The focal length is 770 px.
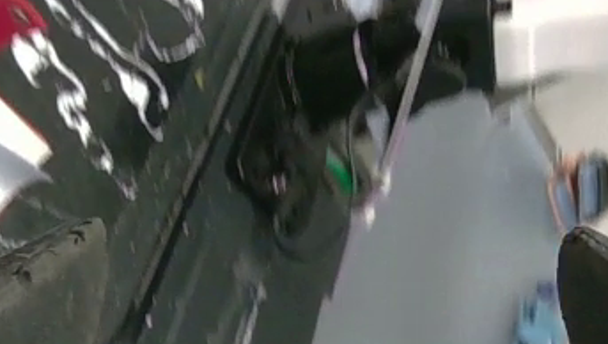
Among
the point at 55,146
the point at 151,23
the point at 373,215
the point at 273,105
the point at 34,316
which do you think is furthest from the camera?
the point at 373,215

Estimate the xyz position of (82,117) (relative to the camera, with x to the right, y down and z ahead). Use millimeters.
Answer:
(-103, -25, 361)

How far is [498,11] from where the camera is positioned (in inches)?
15.70

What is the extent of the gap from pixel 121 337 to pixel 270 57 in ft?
0.686

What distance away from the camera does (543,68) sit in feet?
1.355

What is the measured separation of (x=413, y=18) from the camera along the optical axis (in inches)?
16.26

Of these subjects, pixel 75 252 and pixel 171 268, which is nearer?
pixel 75 252

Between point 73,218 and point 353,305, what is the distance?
0.738 feet

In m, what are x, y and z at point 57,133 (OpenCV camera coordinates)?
(-0.110, -0.017, 0.348)

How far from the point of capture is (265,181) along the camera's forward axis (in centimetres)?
45.4

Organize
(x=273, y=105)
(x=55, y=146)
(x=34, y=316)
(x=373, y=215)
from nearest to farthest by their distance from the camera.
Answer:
(x=34, y=316) → (x=55, y=146) → (x=273, y=105) → (x=373, y=215)

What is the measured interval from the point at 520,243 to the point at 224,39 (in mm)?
452

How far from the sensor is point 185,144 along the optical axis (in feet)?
1.362

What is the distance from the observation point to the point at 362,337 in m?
0.512

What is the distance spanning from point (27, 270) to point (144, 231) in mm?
268

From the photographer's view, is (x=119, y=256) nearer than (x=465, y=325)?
Yes

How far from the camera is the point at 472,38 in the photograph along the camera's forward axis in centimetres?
40.6

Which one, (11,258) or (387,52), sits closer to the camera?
(11,258)

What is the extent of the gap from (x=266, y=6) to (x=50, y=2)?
17.7 cm

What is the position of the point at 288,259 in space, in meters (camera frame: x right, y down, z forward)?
(-0.009, 0.052, 0.465)

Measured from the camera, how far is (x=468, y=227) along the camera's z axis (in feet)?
2.280

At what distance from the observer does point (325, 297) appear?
1.602ft

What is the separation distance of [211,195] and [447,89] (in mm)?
143
